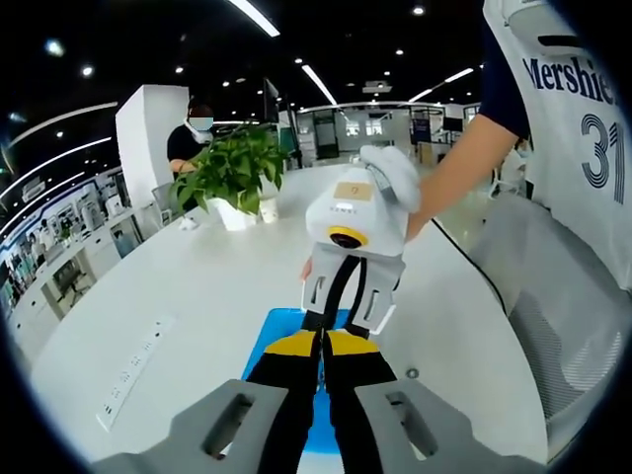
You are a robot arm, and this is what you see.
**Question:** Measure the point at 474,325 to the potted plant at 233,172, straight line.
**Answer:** 621 mm.

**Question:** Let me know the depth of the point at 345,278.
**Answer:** 185 mm.

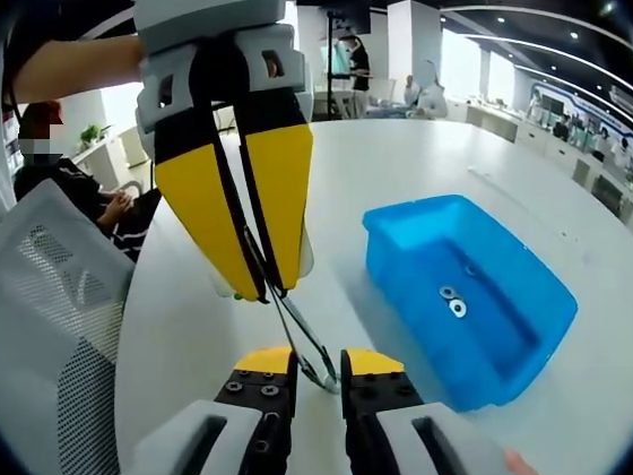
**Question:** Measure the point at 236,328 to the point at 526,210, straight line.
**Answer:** 442 mm.

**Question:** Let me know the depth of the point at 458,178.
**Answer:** 365 mm.

